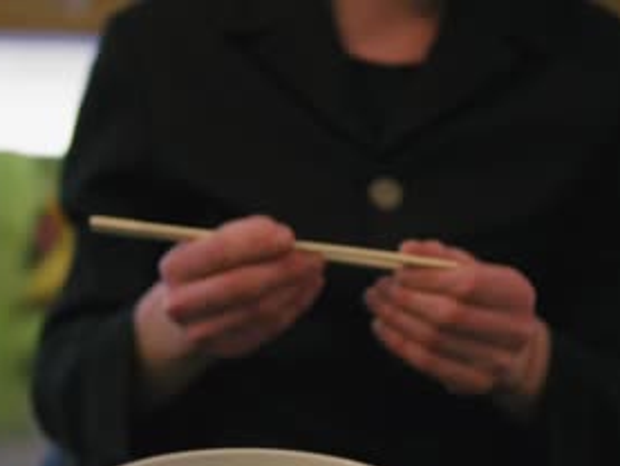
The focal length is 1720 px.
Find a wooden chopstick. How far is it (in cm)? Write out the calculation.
Position in the image: (314, 247)
Edges: (90, 220), (453, 265)
Apparent size = √((453 - 90)² + (265 - 220)²) = 366 px
Actual size ≈ 22.5 cm
Depth = focal length · actual size / apparent size = 1720 · 22.5 / 366 = 105.7 cm
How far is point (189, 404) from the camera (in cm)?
125.6
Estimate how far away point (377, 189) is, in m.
1.221
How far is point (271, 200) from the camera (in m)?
1.233
